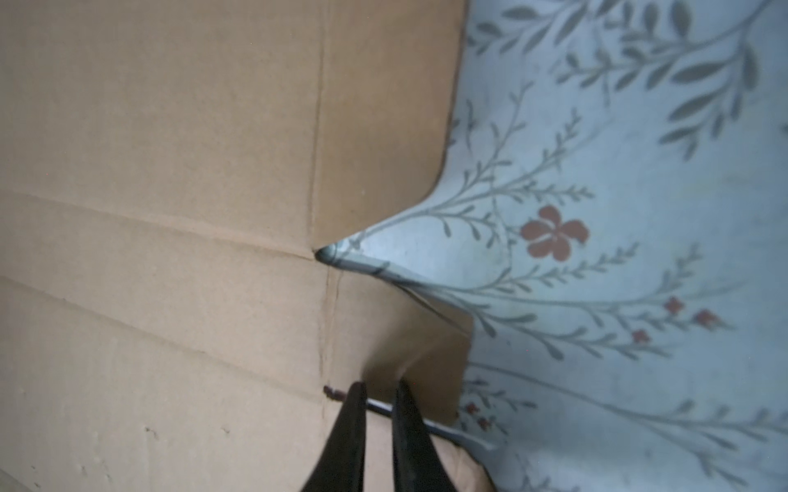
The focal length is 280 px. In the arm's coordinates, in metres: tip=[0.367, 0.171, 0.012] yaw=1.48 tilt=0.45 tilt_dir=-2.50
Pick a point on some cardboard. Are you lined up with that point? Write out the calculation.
Cardboard: pixel (214, 134)
Going straight down, the gripper lands at: (378, 392)
Offset right in the picture ≈ -0.059 m
Offset up in the picture ≈ 0.084 m
Picture right, in the arm's axes = (cos(yaw), sin(yaw)) = (cos(1.48), sin(1.48)) = (0.091, 0.996)
Picture up, in the arm's axes = (-sin(yaw), cos(yaw)) = (-0.996, 0.091)
Move = offset right * picture right + offset up * picture up = -0.059 * (0.091, 0.996) + 0.084 * (-0.996, 0.091) = (-0.089, -0.051) m
Goal = tip + move = (0.367, 0.171) + (-0.089, -0.051) = (0.278, 0.120) m
Distance to move = sqrt((-0.089)^2 + (-0.051)^2) = 0.103 m
Lined up (within 0.02 m)? 0.103 >= 0.02, so no
